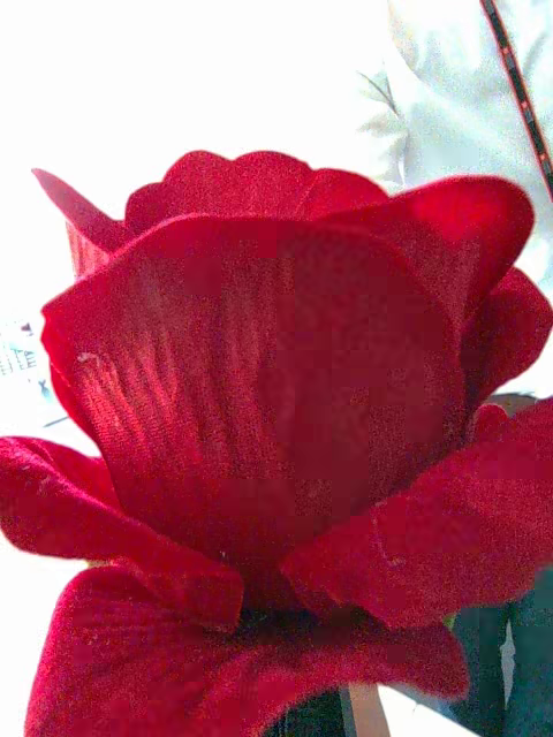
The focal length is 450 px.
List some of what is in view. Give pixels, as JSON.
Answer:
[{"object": "red rose", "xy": [277, 426]}]

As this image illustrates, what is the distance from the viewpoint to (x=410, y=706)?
444 millimetres

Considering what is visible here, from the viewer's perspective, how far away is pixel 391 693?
45.6 centimetres

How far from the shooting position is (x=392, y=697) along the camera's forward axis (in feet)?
1.49
